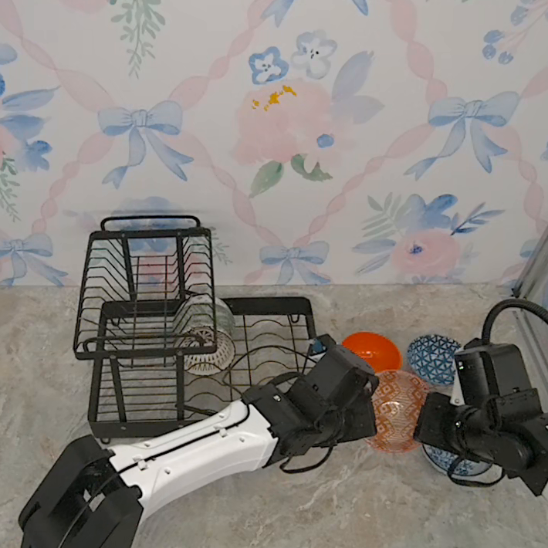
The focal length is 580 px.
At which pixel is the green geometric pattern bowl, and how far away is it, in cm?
(219, 314), 110.4 cm
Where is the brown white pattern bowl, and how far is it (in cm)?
(208, 364), 108.5 cm
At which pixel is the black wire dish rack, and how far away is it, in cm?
(168, 352), 81.3 cm
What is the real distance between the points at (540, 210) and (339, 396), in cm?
72.6
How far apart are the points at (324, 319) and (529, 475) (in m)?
0.655
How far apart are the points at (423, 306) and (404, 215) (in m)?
0.199
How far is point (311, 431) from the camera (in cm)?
62.9
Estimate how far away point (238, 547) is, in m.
0.889
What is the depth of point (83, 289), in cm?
89.6
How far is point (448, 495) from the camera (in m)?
0.936
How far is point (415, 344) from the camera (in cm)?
107.1
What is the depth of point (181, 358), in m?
0.824
